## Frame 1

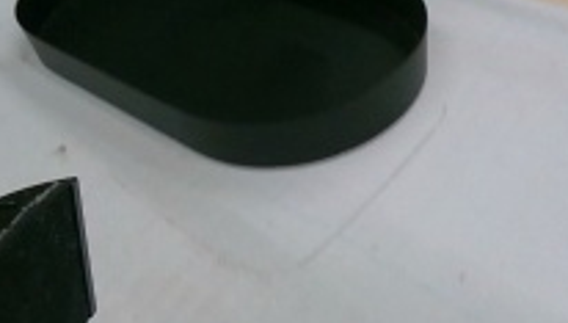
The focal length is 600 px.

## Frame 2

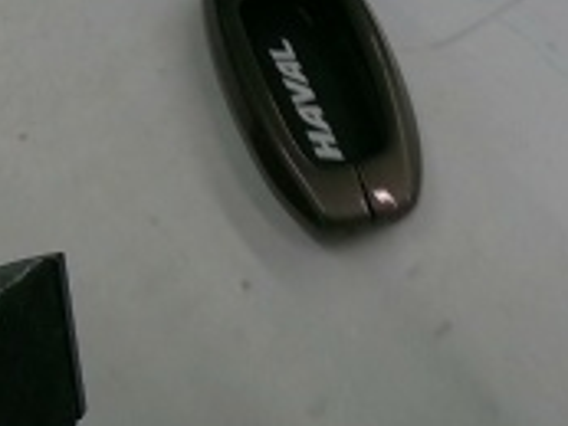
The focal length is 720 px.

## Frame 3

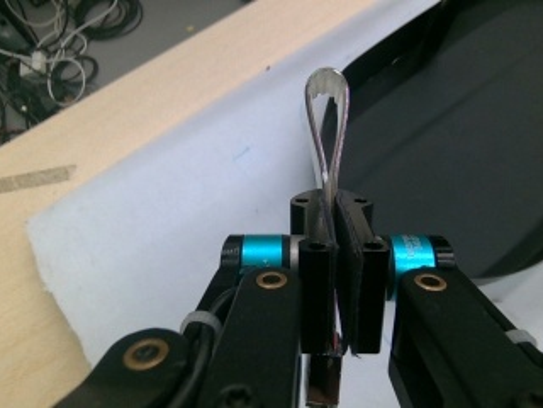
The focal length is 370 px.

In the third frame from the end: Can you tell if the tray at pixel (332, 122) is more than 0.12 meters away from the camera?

Yep.

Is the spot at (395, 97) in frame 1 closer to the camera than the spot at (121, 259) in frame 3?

Nope.

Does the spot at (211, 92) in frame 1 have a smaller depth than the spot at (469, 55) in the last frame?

Nope.

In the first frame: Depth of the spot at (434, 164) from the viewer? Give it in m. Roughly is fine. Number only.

0.28

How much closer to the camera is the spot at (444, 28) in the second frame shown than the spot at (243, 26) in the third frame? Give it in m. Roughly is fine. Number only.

0.13

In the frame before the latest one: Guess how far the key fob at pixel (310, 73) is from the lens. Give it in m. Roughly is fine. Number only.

0.17

